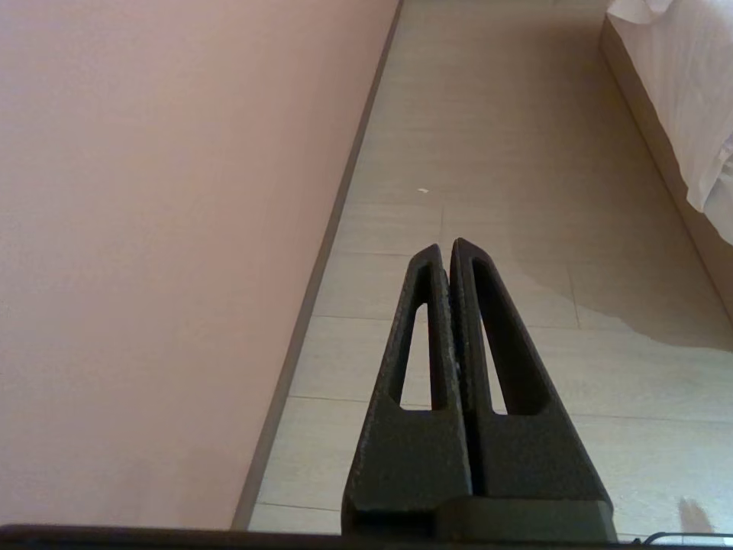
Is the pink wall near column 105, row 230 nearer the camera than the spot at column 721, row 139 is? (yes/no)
Yes
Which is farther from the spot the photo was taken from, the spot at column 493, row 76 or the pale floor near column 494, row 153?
The spot at column 493, row 76
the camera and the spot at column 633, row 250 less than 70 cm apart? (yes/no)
No
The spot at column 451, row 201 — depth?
128.9 cm
